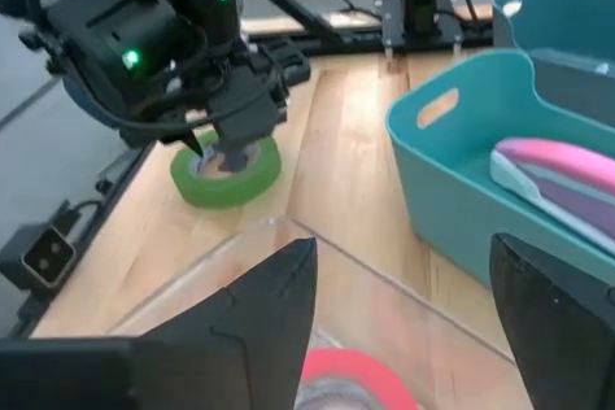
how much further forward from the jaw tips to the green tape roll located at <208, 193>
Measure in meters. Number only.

0.307

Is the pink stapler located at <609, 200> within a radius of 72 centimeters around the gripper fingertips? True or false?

True

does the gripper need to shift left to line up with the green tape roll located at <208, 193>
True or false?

True

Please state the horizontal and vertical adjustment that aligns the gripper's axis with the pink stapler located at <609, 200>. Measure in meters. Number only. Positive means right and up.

(0.184, -0.079)

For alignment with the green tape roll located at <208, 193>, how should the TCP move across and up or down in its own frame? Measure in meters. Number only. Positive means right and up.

(-0.176, -0.112)

